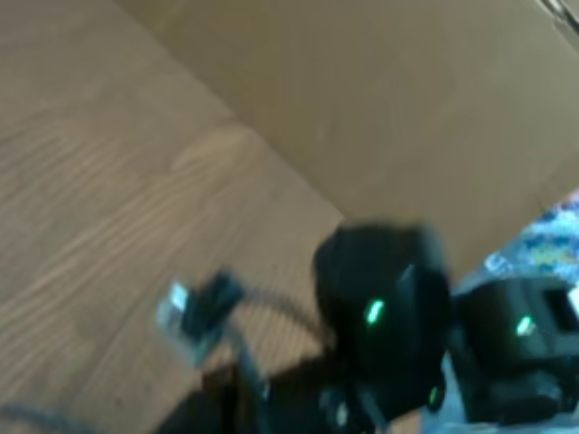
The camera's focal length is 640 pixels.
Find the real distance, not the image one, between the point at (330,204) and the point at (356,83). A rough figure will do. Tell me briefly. Looks like 8 inches.
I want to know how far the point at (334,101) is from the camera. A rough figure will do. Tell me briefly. 38 inches.
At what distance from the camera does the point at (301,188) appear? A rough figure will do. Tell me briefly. Depth: 39 inches.
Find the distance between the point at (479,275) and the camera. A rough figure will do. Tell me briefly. 40 inches.
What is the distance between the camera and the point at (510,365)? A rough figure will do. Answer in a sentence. The depth is 13 inches.
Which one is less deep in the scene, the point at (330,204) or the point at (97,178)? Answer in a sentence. The nearer one is the point at (97,178).
